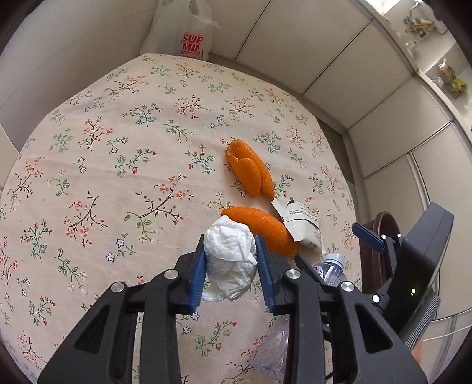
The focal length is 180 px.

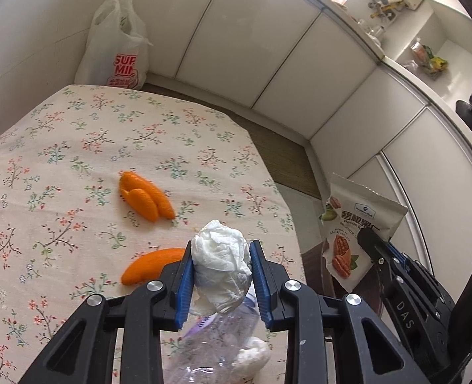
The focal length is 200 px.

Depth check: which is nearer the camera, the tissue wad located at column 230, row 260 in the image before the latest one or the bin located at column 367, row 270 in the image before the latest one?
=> the tissue wad
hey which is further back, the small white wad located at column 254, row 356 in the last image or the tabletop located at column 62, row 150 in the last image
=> the tabletop
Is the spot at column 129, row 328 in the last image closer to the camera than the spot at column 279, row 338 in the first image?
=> yes
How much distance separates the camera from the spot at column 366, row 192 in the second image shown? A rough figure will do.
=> 15 centimetres
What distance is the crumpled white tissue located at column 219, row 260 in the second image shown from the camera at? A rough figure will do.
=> 10 centimetres
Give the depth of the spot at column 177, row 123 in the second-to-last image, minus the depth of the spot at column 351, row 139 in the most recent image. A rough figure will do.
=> -60 centimetres
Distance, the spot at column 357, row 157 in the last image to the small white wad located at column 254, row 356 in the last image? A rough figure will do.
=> 88 centimetres
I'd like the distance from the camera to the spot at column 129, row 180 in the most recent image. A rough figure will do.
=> 24 centimetres
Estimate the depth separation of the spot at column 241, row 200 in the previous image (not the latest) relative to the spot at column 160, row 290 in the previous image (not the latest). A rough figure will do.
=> 16 centimetres
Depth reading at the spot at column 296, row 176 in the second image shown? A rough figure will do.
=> 98 centimetres
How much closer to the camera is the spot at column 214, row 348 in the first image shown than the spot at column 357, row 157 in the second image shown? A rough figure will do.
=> 65 centimetres
